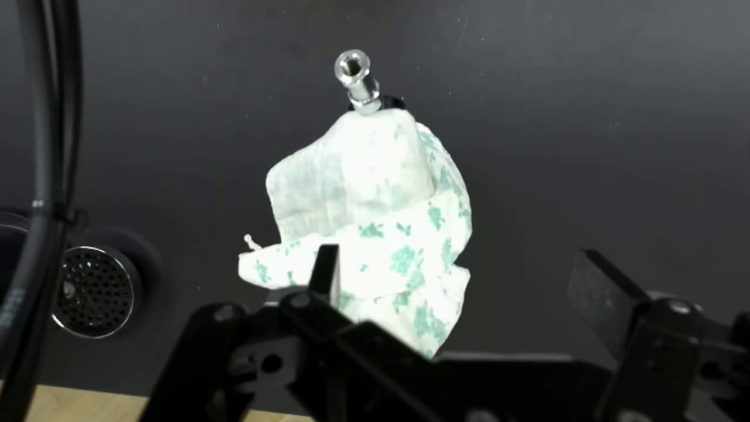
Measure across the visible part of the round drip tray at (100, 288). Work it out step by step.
True size ≈ 9.3 cm
Edge pixels: (90, 338), (107, 247)
Apparent size = √((107 - 90)² + (338 - 247)²) = 93 px
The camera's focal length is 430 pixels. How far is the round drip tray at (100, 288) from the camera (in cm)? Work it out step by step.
Distance = focal length × true size / apparent size = 430 × 9.3 / 93 = 43.0 cm
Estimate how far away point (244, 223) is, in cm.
43.2
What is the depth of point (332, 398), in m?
0.097
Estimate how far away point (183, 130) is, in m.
0.423
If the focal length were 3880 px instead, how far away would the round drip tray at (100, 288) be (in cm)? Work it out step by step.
Distance = focal length × true size / apparent size = 3880 × 9.3 / 93 = 388.0 cm
